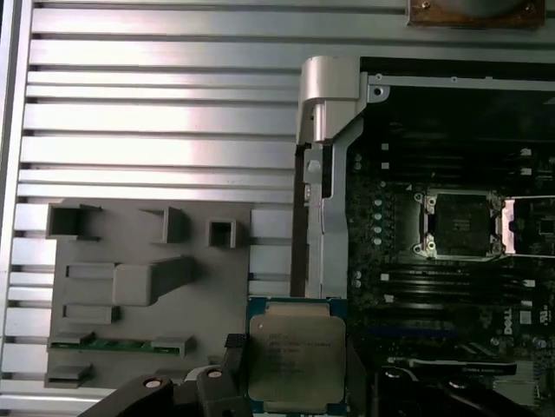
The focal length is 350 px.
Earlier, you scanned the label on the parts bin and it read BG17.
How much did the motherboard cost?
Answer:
Can't tell from the photo.
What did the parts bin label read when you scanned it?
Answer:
BG17
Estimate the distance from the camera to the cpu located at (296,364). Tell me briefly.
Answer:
15.0 cm or so.
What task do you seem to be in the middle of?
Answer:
Installing a CPU on a motherboard.
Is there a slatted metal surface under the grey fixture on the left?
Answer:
Yes, there is.
